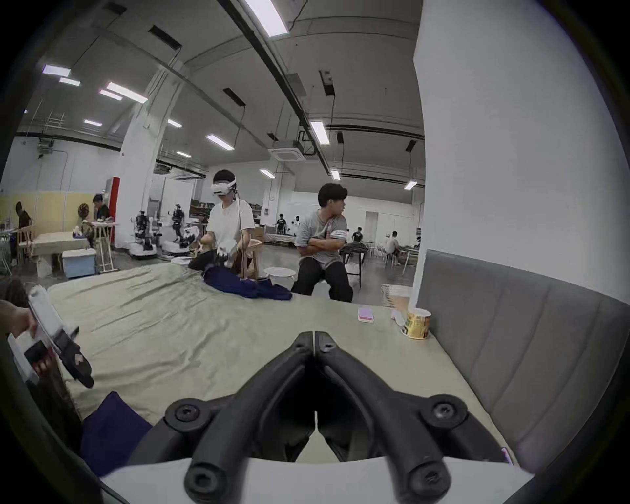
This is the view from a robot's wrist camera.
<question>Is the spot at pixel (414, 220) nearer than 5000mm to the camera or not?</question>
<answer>no</answer>
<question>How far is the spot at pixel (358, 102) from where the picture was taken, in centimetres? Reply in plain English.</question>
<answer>The spot at pixel (358, 102) lies at roughly 466.9cm from the camera.</answer>
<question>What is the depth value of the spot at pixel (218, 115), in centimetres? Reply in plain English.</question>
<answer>The range from the camera to the spot at pixel (218, 115) is 544.7cm.</answer>
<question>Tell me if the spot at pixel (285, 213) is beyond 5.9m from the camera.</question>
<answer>yes</answer>
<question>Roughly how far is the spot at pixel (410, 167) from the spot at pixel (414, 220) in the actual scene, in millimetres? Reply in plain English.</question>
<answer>Going straight from the spot at pixel (410, 167) to the spot at pixel (414, 220) covers 2951mm.</answer>
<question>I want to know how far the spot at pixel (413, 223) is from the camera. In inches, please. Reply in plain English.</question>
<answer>Relative to the camera, the spot at pixel (413, 223) sits at a depth of 316.7in.</answer>
